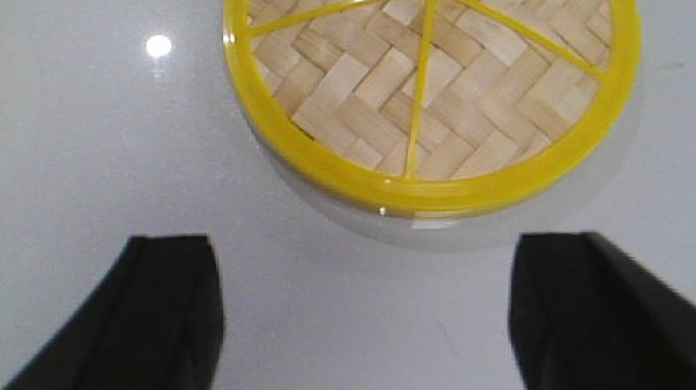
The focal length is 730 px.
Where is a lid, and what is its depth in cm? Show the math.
Pixel: (432, 28)
Edge pixels: (225, 34), (639, 34)
Size in pixels = 639 - 225 = 414 px
Actual size ≈ 21.6 cm
Depth = focal length · actual size / size in pixels = 730 · 21.6 / 414 = 38.1 cm
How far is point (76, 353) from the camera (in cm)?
8.5
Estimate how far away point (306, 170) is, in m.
0.349
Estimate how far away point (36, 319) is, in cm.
33.3
